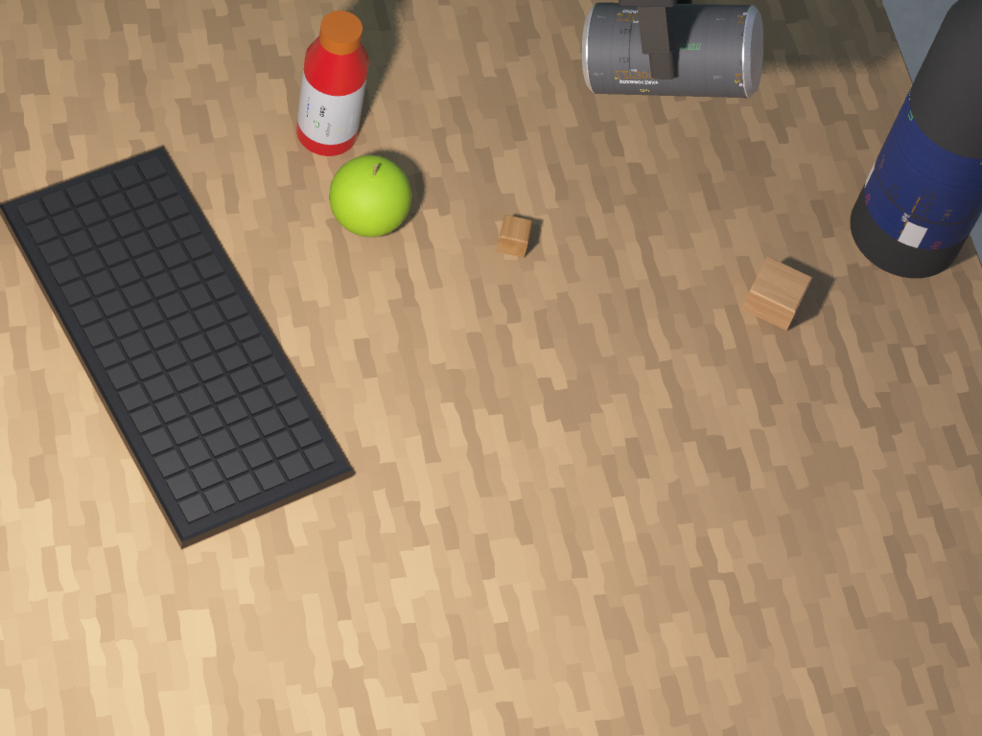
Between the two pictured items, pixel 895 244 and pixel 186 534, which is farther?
pixel 895 244

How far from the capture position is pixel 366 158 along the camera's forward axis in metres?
1.701

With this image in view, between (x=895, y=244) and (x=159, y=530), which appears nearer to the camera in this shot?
(x=159, y=530)

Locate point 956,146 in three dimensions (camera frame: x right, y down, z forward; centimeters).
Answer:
(32.8, -15.6, 164.2)

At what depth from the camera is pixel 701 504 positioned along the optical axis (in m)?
1.651

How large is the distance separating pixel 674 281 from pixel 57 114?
478 millimetres

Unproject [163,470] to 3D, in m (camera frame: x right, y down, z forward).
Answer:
(-0.222, 0.069, 1.585)

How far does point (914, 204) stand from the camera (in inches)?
67.25

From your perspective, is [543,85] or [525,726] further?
[543,85]

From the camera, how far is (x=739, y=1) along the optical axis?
1.900 metres

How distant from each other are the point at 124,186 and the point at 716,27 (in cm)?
44.3

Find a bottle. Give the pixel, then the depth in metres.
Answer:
(333, 86), 1.688 metres

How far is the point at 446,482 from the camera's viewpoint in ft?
5.351

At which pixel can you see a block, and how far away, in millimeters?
[777,293], 1722 millimeters

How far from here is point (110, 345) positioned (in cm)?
162.9

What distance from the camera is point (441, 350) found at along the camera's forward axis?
1686 millimetres

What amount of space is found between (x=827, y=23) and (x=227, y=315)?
57.6cm

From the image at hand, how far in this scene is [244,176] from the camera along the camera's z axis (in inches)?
68.50

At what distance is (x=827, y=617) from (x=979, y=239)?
4.595ft
